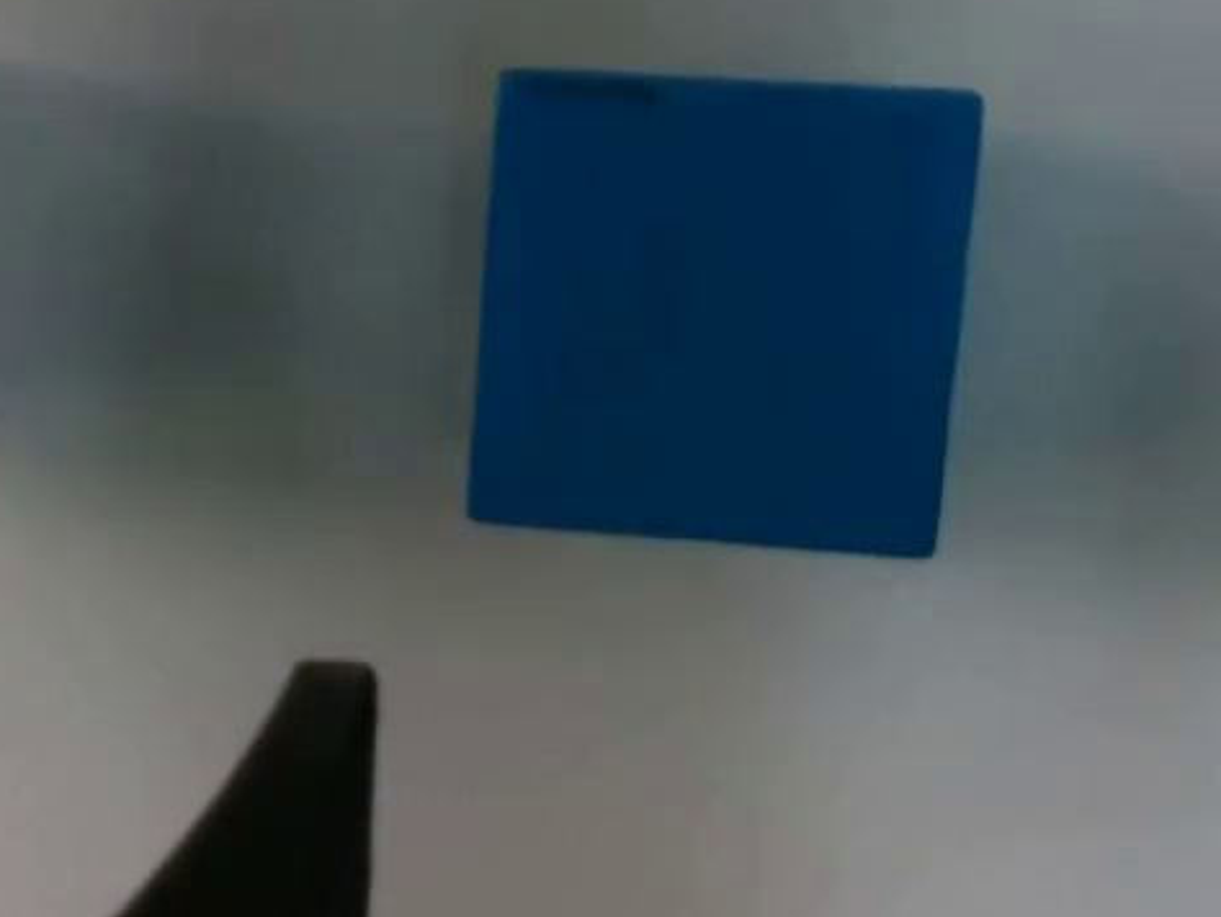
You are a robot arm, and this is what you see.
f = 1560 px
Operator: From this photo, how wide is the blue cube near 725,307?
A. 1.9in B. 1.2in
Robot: A
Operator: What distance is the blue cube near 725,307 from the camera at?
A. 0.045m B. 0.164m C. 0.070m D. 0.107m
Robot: B
